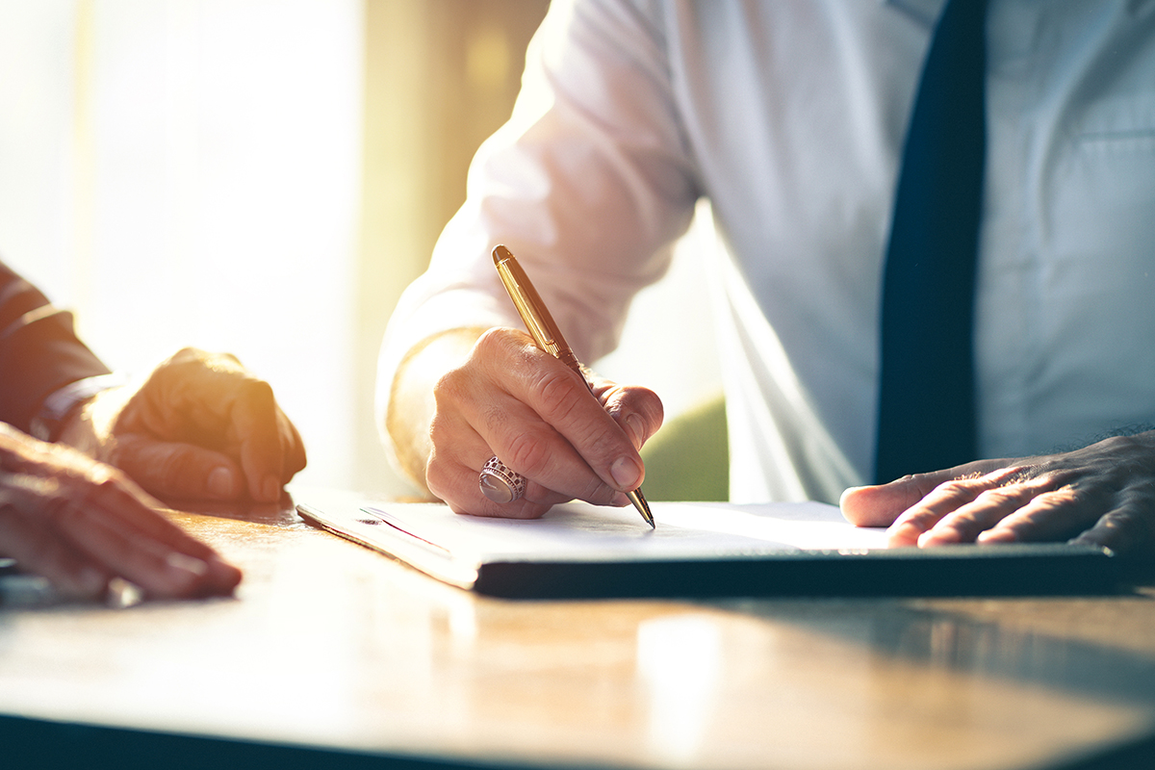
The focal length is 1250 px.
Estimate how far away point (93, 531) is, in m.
0.476
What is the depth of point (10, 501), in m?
0.475
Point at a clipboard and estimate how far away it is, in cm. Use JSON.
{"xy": [701, 551], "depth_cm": 52.6}
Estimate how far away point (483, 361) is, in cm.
71.1
